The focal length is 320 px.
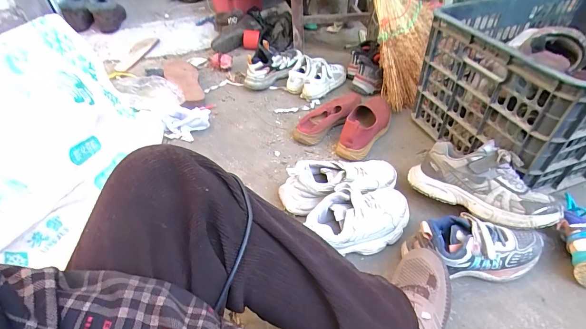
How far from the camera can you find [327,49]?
1.215 metres

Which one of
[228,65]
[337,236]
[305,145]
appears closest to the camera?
[337,236]

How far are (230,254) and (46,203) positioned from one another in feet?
1.120

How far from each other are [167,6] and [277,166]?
3.738ft

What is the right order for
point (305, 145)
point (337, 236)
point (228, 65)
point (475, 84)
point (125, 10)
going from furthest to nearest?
point (125, 10)
point (228, 65)
point (305, 145)
point (475, 84)
point (337, 236)

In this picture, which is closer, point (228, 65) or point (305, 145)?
point (305, 145)

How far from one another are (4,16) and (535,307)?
173.5cm

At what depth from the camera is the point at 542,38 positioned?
547mm

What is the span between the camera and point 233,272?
1.090 feet

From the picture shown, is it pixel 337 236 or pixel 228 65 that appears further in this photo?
pixel 228 65

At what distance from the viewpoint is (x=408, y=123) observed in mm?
852

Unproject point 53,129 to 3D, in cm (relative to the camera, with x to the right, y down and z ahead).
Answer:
(-42.8, -6.2, 57.0)

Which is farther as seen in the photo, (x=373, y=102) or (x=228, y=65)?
(x=228, y=65)

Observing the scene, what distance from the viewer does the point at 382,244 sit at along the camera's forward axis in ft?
1.889

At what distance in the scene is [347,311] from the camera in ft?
1.136

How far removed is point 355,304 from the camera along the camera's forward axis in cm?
35.3

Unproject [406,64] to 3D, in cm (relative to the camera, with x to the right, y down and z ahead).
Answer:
(31.6, -27.8, 88.7)

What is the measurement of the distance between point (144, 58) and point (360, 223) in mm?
1115

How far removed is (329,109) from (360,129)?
17.6 cm

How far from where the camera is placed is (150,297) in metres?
0.257

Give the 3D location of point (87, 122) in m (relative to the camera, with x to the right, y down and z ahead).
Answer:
(-0.408, -0.083, 0.636)

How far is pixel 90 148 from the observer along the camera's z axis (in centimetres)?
62.3

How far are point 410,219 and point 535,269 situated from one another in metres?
0.205
